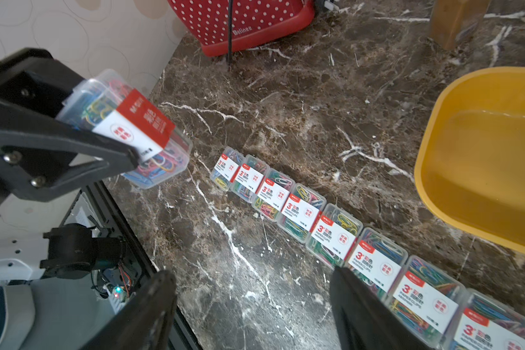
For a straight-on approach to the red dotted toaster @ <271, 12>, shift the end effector 3.2 cm to the right and 13.5 cm up.
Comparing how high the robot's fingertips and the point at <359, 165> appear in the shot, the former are lower.
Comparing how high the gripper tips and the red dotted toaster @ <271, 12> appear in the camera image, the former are lower.
